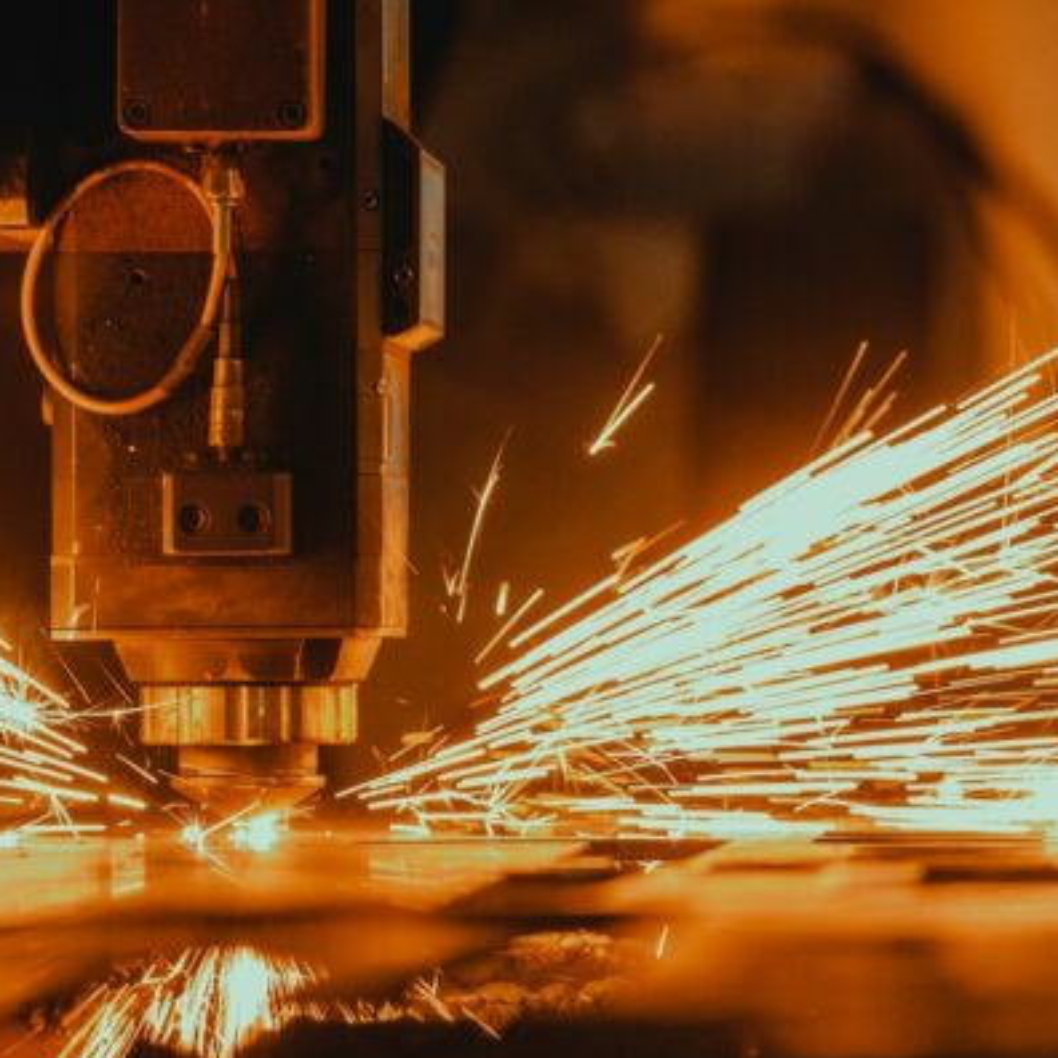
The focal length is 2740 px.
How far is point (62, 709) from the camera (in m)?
1.16
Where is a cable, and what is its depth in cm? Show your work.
Pixel: (191, 340)
Edge pixels: (92, 415), (169, 164)
Size in the image = sqrt((169 - 92)^2 + (415 - 164)^2) = 263 px
Physical size: about 8.0 cm
Depth = focal length * physical size / size in the image = 2740 * 8.0 / 263 = 83.3 cm
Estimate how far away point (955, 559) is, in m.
1.10
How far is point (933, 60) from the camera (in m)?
1.16
